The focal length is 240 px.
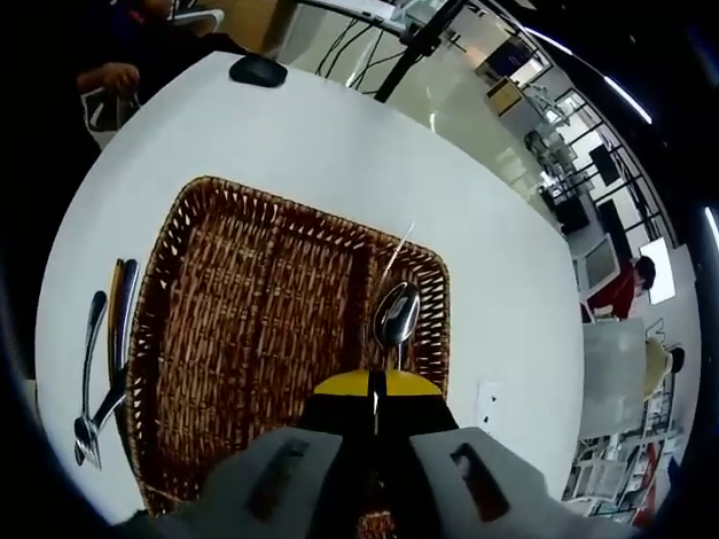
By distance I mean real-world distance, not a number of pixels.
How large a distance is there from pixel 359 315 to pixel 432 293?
8.8cm

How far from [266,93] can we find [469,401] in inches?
20.83

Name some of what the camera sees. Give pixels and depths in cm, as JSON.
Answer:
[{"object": "dark computer mouse", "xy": [258, 71], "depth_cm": 25.7}, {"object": "spoon", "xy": [396, 315], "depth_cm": 22.1}]

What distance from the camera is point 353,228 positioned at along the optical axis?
20.7cm

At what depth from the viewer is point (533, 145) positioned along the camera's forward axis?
379.5 centimetres

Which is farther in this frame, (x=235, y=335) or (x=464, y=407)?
(x=464, y=407)

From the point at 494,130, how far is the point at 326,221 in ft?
14.32

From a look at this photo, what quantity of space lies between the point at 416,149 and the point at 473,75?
22.260 ft

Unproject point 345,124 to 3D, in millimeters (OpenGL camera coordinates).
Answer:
(-24, 220, -320)

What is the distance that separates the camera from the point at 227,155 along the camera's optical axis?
0.741 ft

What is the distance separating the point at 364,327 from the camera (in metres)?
0.19

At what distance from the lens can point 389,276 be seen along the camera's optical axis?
0.836 feet

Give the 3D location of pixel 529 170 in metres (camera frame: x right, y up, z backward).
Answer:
(3.008, 1.761, -3.270)

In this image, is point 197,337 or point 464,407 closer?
point 197,337

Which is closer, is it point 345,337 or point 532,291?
point 345,337

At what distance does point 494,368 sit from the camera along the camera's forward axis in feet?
0.98

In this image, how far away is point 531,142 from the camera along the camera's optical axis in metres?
3.78

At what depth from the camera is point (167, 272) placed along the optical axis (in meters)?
0.15
